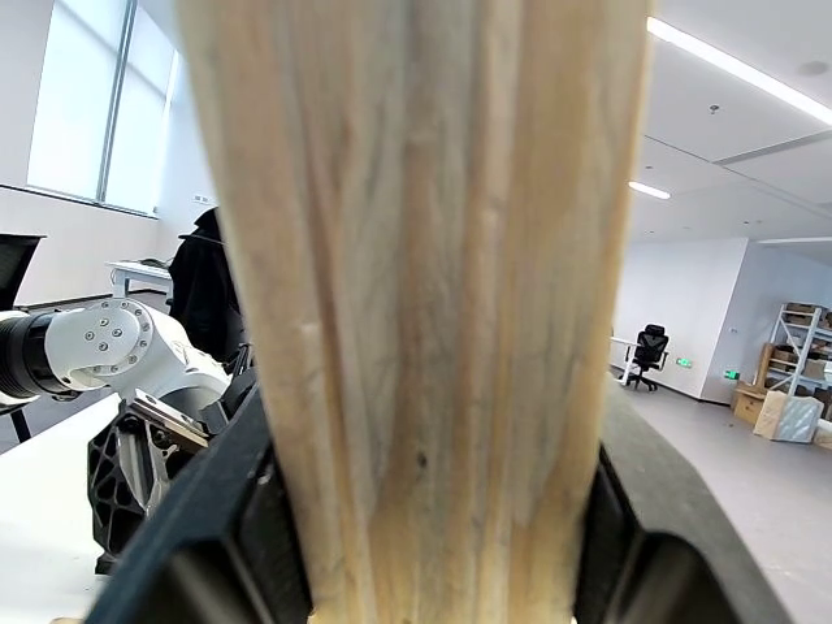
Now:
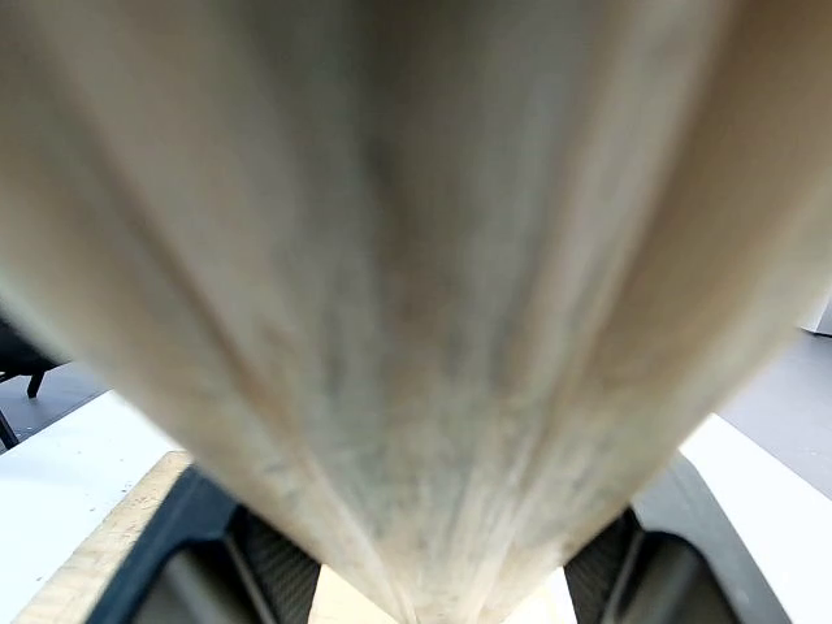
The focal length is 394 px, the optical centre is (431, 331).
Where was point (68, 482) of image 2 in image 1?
out of view
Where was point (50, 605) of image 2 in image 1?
out of view
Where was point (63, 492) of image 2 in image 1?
out of view
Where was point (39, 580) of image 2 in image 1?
out of view
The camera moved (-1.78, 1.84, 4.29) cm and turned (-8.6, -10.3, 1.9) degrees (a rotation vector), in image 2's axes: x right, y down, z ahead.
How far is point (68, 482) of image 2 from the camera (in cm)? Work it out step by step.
Same point in image 1: out of view, so can't triangulate
Depth ≈ 26.6 cm
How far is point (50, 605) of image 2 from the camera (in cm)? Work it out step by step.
Same point in image 1: out of view, so can't triangulate
Depth ≈ 19.0 cm
